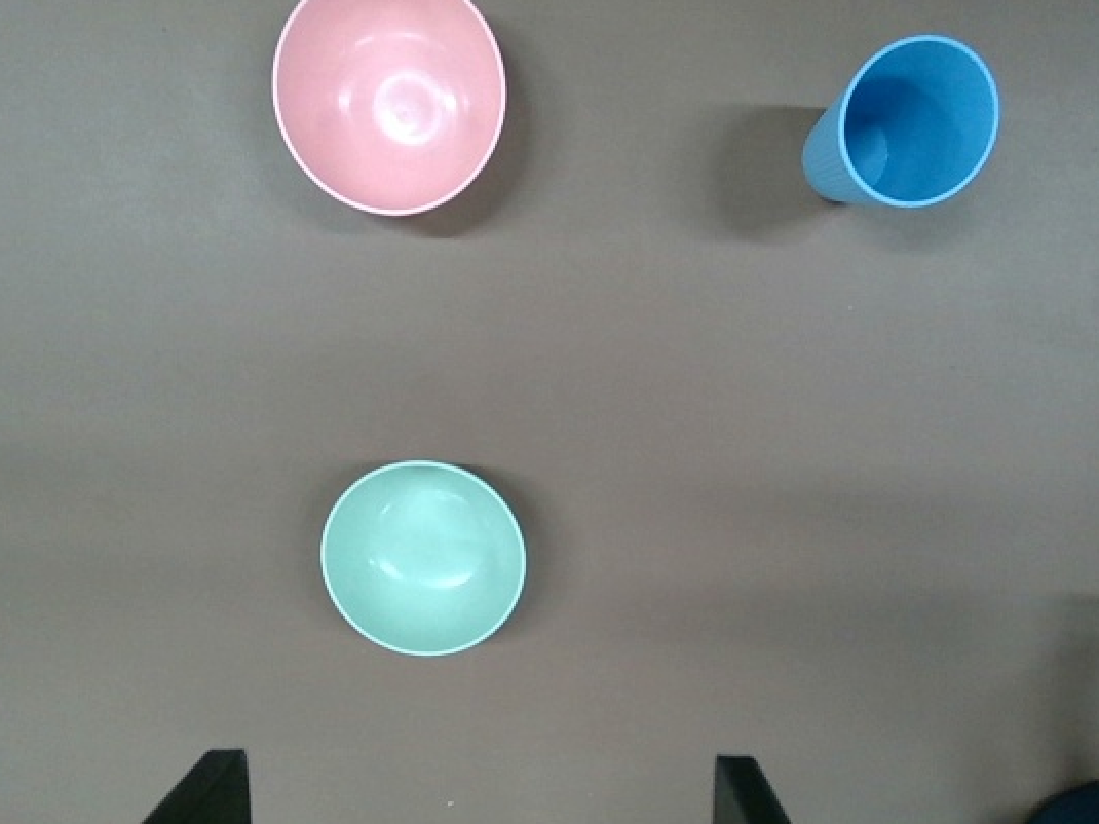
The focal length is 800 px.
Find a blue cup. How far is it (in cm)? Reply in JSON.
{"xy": [908, 132], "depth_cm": 48.3}
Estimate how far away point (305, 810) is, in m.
0.630
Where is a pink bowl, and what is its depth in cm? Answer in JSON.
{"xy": [387, 75], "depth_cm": 49.8}
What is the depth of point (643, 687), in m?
0.602
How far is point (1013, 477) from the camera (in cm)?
56.1
